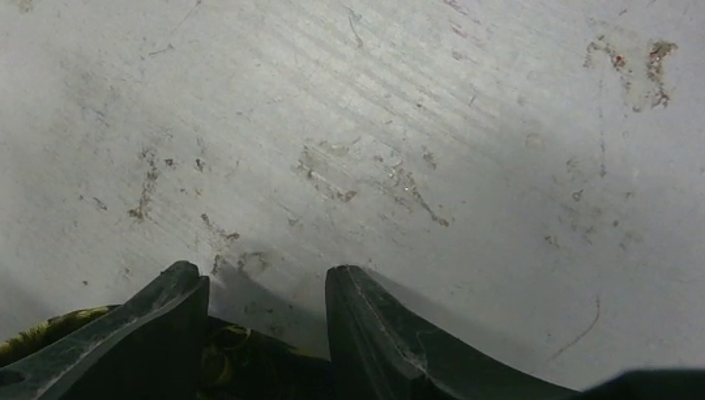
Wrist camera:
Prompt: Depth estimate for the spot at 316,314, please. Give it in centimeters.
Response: Looks like 15.5 cm.

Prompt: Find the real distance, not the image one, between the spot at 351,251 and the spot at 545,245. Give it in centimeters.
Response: 4.7 cm or so.

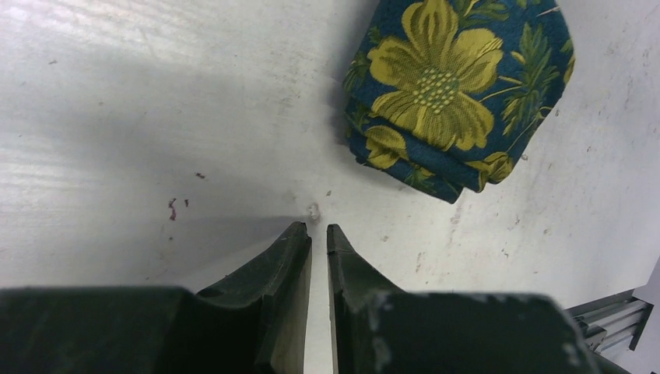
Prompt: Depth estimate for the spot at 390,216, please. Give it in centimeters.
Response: Looks like 18.9 cm.

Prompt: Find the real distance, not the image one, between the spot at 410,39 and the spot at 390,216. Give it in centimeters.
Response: 10.3 cm or so.

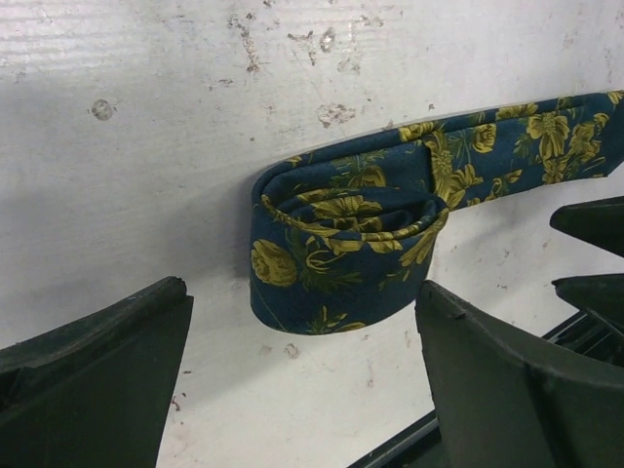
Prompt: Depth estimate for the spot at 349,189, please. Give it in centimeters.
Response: Looks like 19.7 cm.

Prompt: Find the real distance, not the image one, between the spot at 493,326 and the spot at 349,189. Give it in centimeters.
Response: 11.2 cm or so.

